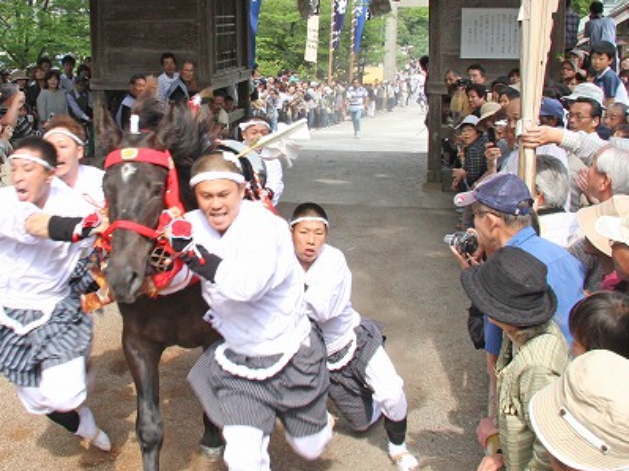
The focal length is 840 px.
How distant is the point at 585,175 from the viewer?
4973 millimetres

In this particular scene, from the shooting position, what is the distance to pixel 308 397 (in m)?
3.58

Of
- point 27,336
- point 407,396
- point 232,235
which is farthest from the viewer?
point 407,396

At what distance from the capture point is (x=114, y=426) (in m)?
4.81

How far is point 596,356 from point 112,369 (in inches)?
156

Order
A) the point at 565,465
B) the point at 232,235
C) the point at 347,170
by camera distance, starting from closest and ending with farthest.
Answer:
the point at 565,465, the point at 232,235, the point at 347,170

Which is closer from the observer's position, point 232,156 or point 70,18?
point 232,156

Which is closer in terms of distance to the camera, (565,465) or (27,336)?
(565,465)

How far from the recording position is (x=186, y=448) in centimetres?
460

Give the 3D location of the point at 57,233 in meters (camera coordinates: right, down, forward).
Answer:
(-1.11, 0.00, 3.54)

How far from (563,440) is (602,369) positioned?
20 centimetres

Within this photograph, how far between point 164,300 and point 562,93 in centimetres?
565

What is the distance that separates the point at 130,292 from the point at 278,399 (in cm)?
78

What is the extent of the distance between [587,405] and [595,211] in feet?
7.81

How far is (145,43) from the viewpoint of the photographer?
11.6 meters

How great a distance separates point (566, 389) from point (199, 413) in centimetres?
316

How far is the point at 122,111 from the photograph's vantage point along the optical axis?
33.2ft

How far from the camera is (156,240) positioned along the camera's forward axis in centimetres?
335

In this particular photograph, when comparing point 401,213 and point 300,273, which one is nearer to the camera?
point 300,273

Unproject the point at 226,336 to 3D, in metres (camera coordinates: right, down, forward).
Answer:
(-0.38, 0.42, 3.55)

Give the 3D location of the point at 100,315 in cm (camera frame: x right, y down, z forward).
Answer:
(-170, 64, 656)

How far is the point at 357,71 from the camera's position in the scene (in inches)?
1662

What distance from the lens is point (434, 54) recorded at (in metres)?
11.4
